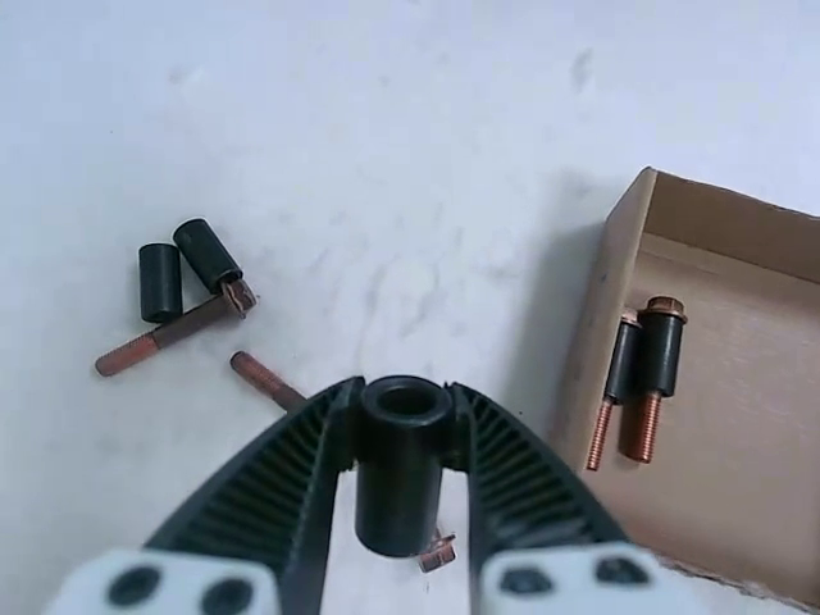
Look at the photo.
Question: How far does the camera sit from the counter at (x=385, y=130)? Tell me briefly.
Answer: Depth: 303 mm.

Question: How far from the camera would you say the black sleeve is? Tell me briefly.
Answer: About 123 mm from the camera.

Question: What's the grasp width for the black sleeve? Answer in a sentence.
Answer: It's about 18 mm across.

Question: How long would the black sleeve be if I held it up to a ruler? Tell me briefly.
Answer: Maybe 41 mm.

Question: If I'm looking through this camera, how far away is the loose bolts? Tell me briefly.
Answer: Roughly 261 mm.

